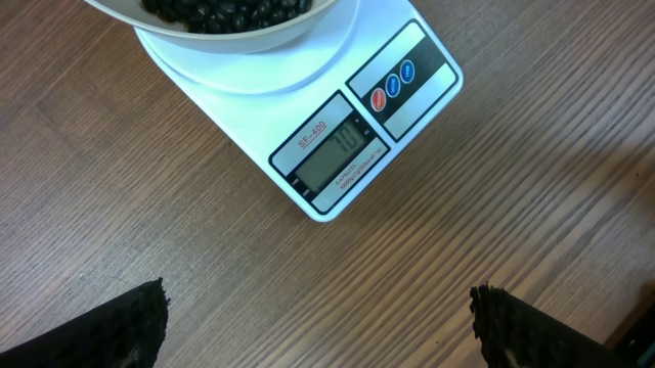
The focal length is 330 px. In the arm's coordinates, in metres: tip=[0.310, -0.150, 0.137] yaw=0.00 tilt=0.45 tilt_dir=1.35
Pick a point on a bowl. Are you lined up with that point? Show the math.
Bowl: pixel (253, 41)
Spot straight below the gripper: (305, 226)
Error right in the picture ≈ -0.028 m
Error up in the picture ≈ 0.094 m
Picture right, in the arm's axes = (cos(yaw), sin(yaw)) = (cos(0.00), sin(0.00)) = (1.000, 0.000)
Picture up, in the arm's axes = (-sin(yaw), cos(yaw)) = (0.000, 1.000)
Move = error right × picture right + error up × picture up = -0.028 × (1.000, 0.000) + 0.094 × (0.000, 1.000) = (-0.028, 0.094) m
New position = tip + move = (0.310, -0.150) + (-0.028, 0.094) = (0.282, -0.056) m
Length of the move = √((-0.028)² + 0.094²) = 0.098 m
Lined up (within 0.02 m)? 0.098 ≥ 0.02, so no
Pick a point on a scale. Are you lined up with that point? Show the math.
Scale: pixel (321, 102)
Spot straight below the gripper: (305, 226)
Error right in the picture ≈ 0.008 m
Error up in the picture ≈ 0.085 m
Picture right, in the arm's axes = (cos(yaw), sin(yaw)) = (cos(0.00), sin(0.00)) = (1.000, 0.000)
Picture up, in the arm's axes = (-sin(yaw), cos(yaw)) = (0.000, 1.000)
Move = error right × picture right + error up × picture up = 0.008 × (1.000, 0.000) + 0.085 × (0.000, 1.000) = (0.008, 0.085) m
New position = tip + move = (0.310, -0.150) + (0.008, 0.085) = (0.318, -0.065) m
Length of the move = √(0.008² + 0.085²) = 0.085 m
Lined up (within 0.02 m)? 0.085 ≥ 0.02, so no
